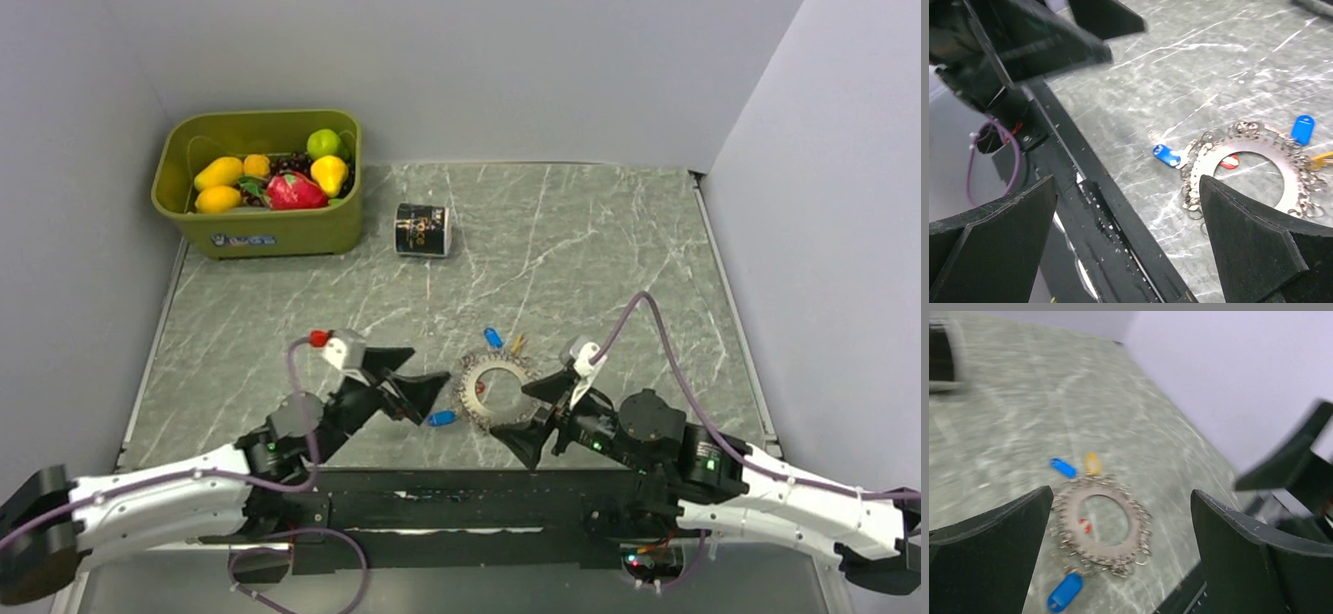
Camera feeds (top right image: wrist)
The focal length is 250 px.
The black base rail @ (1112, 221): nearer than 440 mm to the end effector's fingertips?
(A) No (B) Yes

(B)

